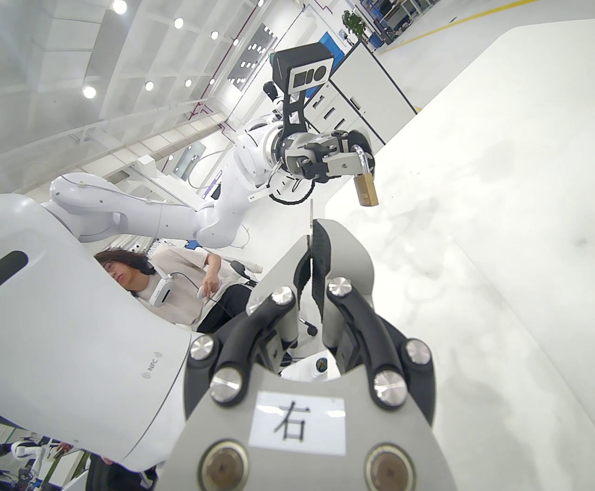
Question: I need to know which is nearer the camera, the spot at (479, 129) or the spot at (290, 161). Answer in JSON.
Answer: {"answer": "spot at (290, 161)"}

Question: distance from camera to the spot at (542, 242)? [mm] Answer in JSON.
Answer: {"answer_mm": 187}

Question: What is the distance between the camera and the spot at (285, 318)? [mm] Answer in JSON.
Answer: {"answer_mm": 76}

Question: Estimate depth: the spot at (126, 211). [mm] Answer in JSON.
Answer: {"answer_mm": 462}

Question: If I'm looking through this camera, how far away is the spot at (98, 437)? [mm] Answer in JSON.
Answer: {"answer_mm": 270}

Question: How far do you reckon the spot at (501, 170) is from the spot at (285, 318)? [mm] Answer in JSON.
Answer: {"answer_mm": 331}

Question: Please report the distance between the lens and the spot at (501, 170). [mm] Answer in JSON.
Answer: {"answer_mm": 264}

